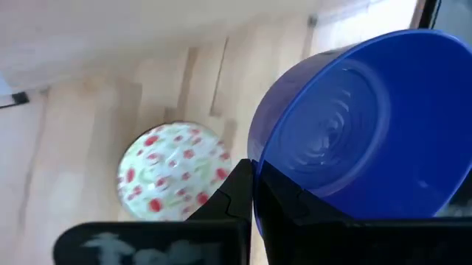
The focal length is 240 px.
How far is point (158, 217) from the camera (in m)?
0.284
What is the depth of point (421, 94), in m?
0.130
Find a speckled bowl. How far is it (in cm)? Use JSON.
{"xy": [173, 173], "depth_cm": 30.4}
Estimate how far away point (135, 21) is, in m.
0.140
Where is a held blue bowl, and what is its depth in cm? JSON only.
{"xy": [369, 125], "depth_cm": 14.8}
